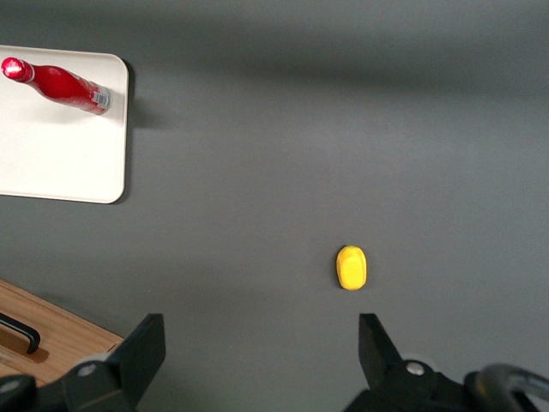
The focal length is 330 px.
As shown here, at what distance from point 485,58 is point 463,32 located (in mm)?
59

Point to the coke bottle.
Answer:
(56, 84)

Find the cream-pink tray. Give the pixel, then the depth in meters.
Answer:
(51, 154), 0.605 meters

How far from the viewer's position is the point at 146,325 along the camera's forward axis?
12.7 centimetres

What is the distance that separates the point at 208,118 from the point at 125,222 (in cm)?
24.6

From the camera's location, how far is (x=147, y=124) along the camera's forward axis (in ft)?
1.955

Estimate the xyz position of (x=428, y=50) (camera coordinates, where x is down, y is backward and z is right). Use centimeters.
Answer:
(-27.2, -57.0, 26.1)

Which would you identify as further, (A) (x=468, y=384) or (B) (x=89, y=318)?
(B) (x=89, y=318)

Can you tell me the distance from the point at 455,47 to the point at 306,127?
0.291 m

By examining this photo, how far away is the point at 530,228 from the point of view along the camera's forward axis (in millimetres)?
594

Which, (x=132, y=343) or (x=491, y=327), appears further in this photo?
(x=491, y=327)

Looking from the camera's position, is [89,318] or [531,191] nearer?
[531,191]

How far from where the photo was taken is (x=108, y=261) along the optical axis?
0.620 metres

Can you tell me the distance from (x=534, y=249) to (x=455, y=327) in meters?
0.202

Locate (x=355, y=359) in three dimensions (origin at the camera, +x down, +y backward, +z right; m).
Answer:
(0.290, -0.624, 0.146)

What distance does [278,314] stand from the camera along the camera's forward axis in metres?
0.620

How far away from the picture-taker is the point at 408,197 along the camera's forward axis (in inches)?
23.39

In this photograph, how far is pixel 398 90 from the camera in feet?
1.895

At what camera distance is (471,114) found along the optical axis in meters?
0.579
